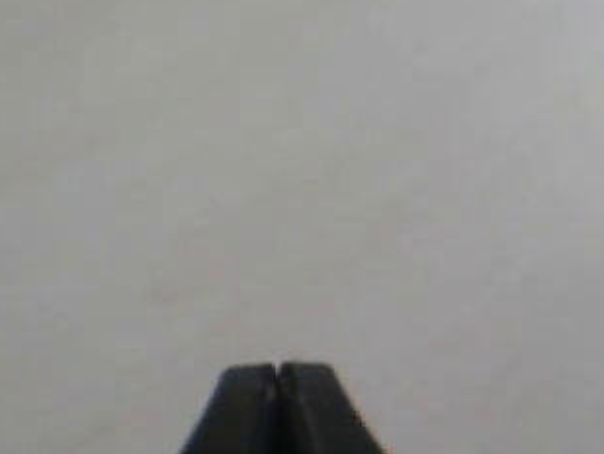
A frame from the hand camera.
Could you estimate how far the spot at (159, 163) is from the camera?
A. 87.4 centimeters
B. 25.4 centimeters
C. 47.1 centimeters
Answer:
B. 25.4 centimeters
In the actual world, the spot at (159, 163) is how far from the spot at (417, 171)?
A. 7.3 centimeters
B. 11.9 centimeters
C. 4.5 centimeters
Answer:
A. 7.3 centimeters
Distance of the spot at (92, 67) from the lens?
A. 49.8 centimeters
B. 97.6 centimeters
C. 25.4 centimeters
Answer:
C. 25.4 centimeters
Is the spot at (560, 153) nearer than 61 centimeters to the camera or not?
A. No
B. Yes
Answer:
B. Yes
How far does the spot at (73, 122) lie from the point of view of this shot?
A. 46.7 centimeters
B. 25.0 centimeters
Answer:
B. 25.0 centimeters
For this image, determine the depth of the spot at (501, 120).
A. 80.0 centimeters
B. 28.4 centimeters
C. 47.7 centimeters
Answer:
B. 28.4 centimeters
